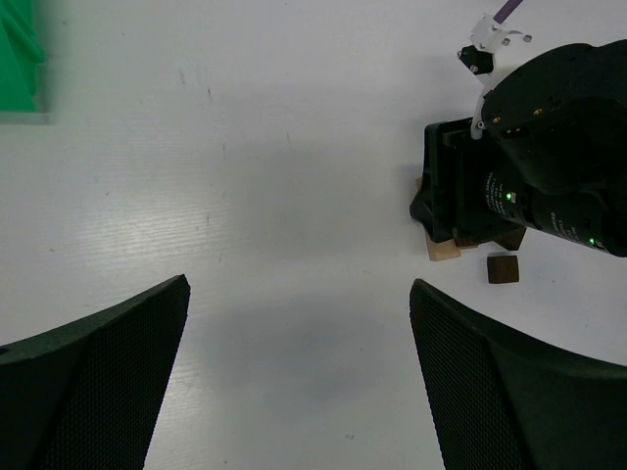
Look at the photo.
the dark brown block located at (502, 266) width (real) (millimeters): 33
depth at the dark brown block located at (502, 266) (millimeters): 416
